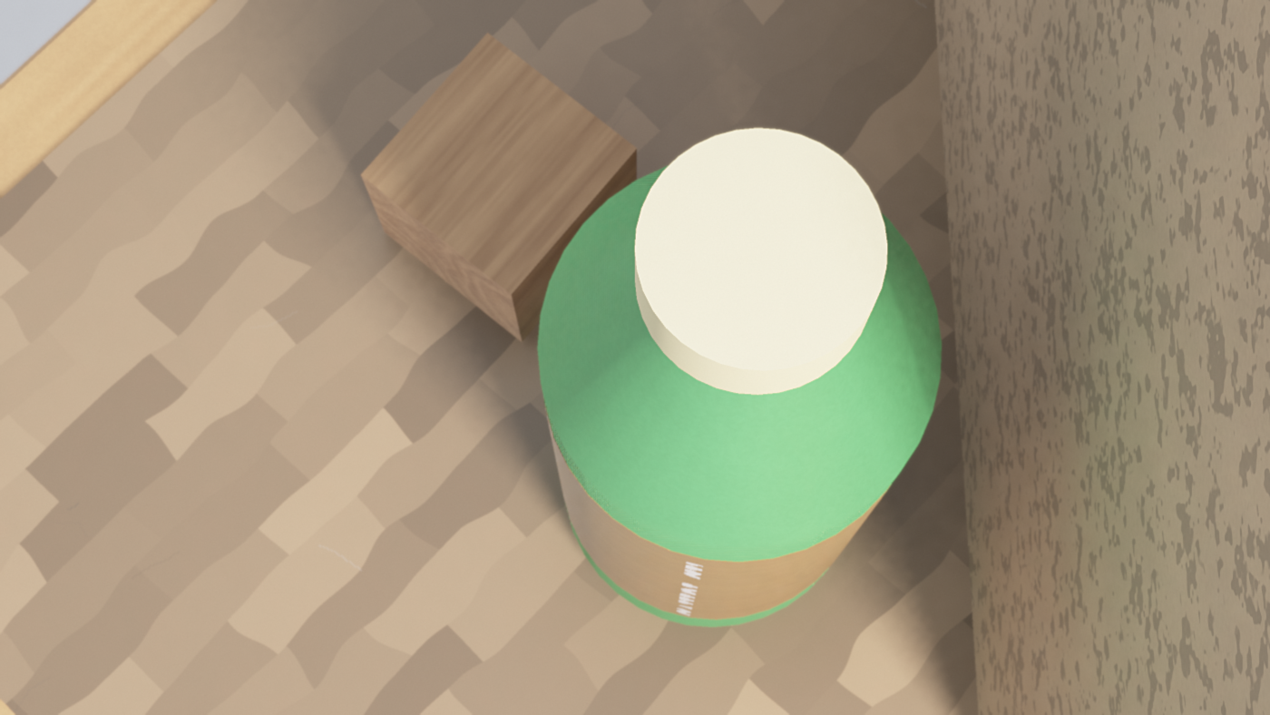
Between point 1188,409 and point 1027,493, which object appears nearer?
point 1188,409

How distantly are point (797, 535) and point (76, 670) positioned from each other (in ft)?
0.565

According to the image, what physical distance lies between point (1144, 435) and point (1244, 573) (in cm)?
4.2

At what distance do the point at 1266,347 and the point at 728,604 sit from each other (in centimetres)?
15.6

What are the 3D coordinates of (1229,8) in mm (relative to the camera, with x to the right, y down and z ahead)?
(65, -38, 216)

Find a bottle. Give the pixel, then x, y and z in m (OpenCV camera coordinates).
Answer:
[734,375], at (0.012, 0.002, 0.237)

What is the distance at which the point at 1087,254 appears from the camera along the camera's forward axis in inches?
11.22

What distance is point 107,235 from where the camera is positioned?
40.4 cm

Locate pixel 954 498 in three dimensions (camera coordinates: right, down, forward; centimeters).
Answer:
(6.3, 2.8, 39.2)

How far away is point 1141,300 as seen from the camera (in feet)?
0.839

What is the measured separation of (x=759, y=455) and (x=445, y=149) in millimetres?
131

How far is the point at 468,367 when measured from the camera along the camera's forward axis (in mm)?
398

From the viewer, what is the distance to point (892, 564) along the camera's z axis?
389 millimetres

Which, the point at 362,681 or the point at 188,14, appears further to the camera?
the point at 188,14

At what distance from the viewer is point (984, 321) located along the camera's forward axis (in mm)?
367

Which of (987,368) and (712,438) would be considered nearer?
(712,438)

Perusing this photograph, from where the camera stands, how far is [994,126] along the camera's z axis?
353 millimetres

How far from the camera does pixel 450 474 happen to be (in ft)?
1.288
